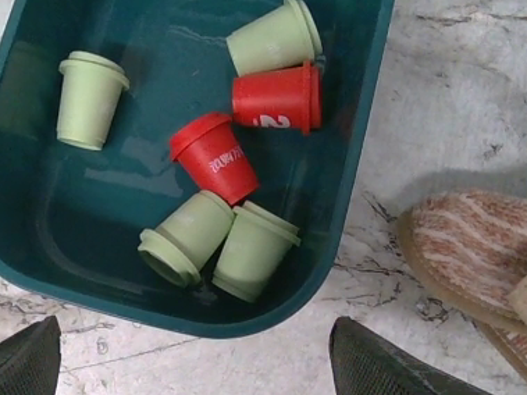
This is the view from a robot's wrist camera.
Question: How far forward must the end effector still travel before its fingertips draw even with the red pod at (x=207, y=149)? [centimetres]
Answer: 13.3 cm.

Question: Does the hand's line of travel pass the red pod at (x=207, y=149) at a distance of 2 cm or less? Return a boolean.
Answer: False

